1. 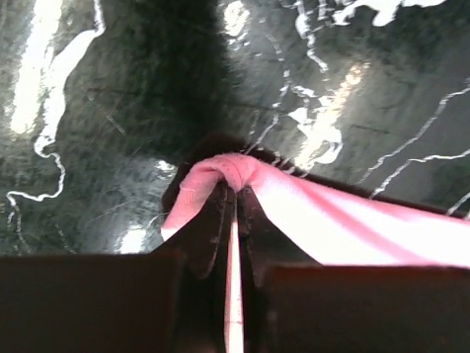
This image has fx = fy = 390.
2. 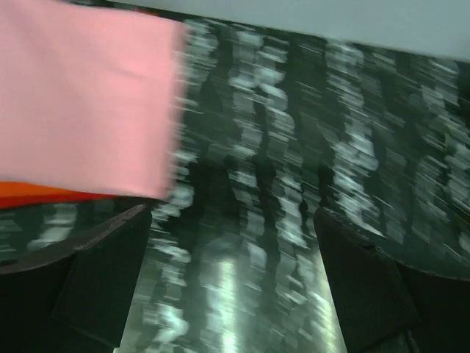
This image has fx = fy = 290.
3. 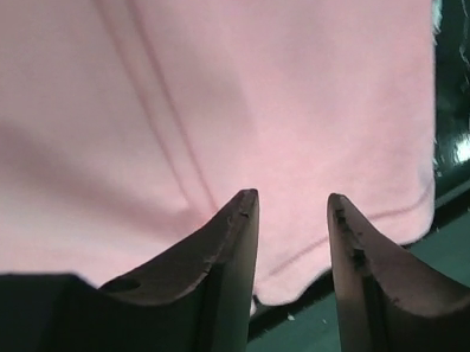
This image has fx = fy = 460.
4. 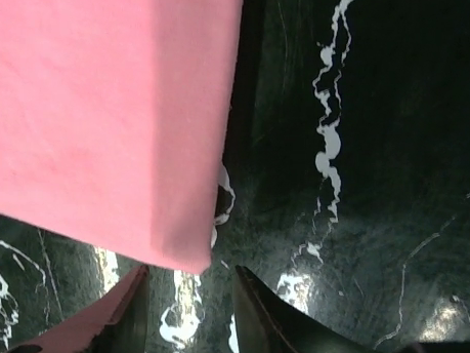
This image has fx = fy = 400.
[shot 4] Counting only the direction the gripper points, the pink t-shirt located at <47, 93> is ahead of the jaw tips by 5 centimetres.
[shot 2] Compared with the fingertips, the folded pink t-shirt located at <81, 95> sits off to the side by 17 centimetres left.
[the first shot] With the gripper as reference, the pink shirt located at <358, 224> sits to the right.
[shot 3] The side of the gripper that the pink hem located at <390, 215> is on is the right.
